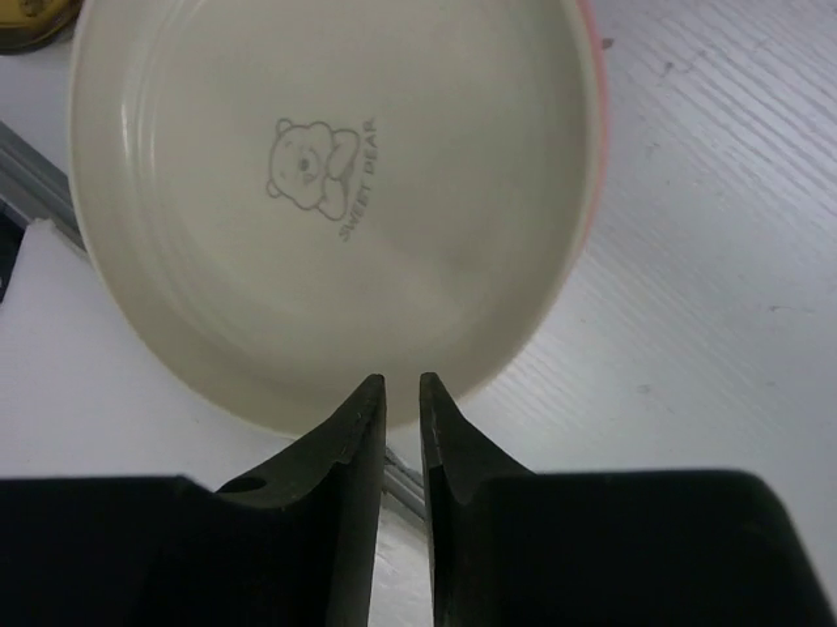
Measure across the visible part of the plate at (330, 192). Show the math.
Actual span: about 19.9 cm
Edge pixels: (79, 217), (590, 217)
Span in the image = 590 - 79 = 511 px
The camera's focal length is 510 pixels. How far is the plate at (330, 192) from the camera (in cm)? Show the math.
Depth = focal length * actual span / span in the image = 510 * 19.9 / 511 = 19.9 cm
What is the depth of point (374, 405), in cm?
11.5
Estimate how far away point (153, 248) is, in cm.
22.6
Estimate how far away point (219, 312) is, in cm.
23.3
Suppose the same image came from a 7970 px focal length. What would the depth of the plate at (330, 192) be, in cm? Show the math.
Depth = focal length * actual span / span in the image = 7970 * 19.9 / 511 = 310.4 cm
